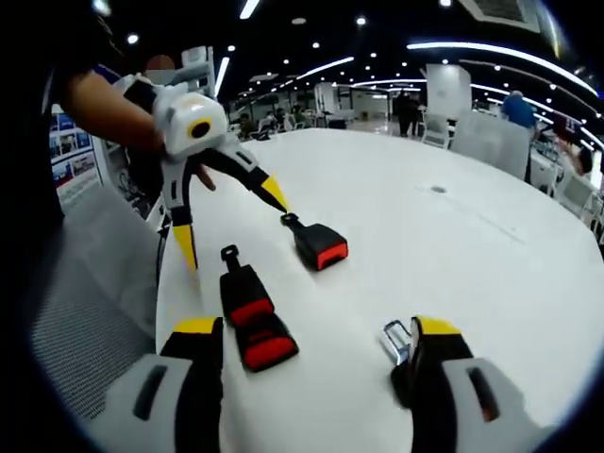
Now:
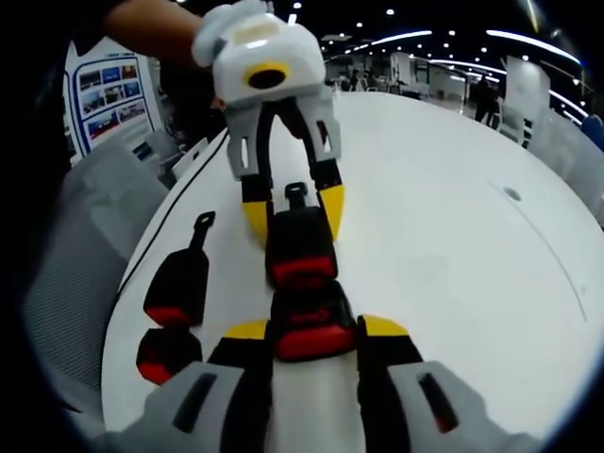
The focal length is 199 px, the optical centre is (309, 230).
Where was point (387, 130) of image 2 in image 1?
[333, 165]
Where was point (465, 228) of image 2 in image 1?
[407, 217]
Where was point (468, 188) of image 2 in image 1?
[403, 194]
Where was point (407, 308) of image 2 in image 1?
[390, 261]
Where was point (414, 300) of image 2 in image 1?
[392, 257]
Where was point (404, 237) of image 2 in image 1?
[372, 230]
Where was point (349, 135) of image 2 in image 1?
[306, 174]
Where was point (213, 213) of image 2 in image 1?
[233, 245]
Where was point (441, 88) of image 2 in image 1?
[364, 109]
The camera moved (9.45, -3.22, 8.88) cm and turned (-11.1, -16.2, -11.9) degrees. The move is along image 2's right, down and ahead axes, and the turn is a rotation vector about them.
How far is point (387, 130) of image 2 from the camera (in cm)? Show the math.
In image 1: (333, 165)
Lens distortion: too large to triangulate
Depth ≈ 42.4 cm
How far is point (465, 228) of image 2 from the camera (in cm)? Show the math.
In image 1: (407, 217)
Lens distortion: too large to triangulate
Depth ≈ 16.9 cm
